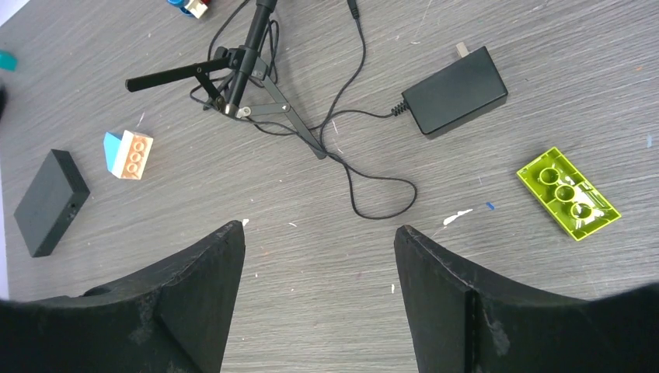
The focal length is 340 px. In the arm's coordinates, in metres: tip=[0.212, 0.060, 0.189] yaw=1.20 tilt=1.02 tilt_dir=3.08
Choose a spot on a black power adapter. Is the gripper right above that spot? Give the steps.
Black power adapter: at (463, 91)
Where the gripper would land: (408, 222)
Error right in the image ≈ 0.054 m
Error up in the image ≈ 0.105 m
Image right, in the arm's axes = (cos(yaw), sin(yaw)) = (cos(1.20), sin(1.20)) = (0.362, 0.932)
Image up, in the arm's axes = (-sin(yaw), cos(yaw)) = (-0.932, 0.362)
Move = error right · image right + error up · image up = 0.054 · (0.362, 0.932) + 0.105 · (-0.932, 0.362) = (-0.078, 0.088) m
New position = tip + move = (0.212, 0.060) + (-0.078, 0.088) = (0.134, 0.148) m
Distance to move = √((-0.078)² + 0.088²) = 0.118 m
Lined up (within 0.02 m)? 0.118 ≥ 0.02, so no
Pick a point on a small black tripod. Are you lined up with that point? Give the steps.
Small black tripod: at (238, 58)
Where the gripper would land: (408, 222)
Error right in the image ≈ -0.140 m
Error up in the image ≈ 0.155 m
Image right, in the arm's axes = (cos(yaw), sin(yaw)) = (cos(1.20), sin(1.20)) = (0.362, 0.932)
Image up, in the arm's axes = (-sin(yaw), cos(yaw)) = (-0.932, 0.362)
Move = error right · image right + error up · image up = -0.140 · (0.362, 0.932) + 0.155 · (-0.932, 0.362) = (-0.195, -0.074) m
New position = tip + move = (0.212, 0.060) + (-0.195, -0.074) = (0.017, -0.014) m
Distance to move = √((-0.195)² + (-0.074)²) = 0.209 m
Lined up (within 0.02 m)? 0.209 ≥ 0.02, so no
